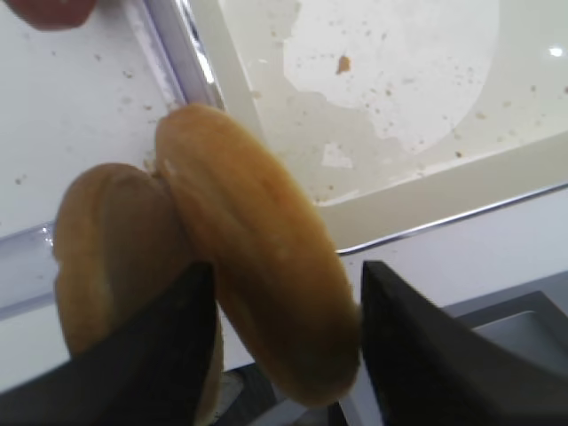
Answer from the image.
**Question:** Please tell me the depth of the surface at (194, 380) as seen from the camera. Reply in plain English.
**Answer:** The z-distance from the camera to the surface at (194, 380) is 3.9 in.

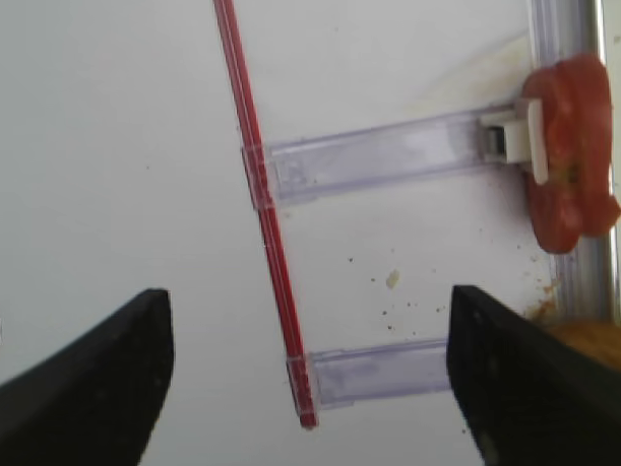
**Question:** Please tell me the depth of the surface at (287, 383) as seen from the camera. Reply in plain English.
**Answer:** The z-distance from the camera to the surface at (287, 383) is 13.0 in.

